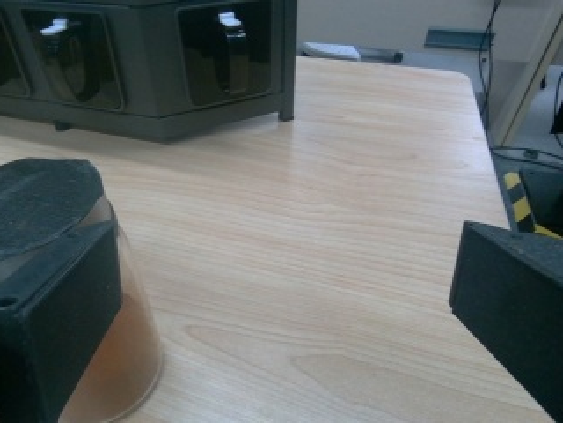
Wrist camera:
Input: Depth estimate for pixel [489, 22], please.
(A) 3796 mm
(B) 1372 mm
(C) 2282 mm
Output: B
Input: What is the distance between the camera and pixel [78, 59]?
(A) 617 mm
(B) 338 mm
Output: B
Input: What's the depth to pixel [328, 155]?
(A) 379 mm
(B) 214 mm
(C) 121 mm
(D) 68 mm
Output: A
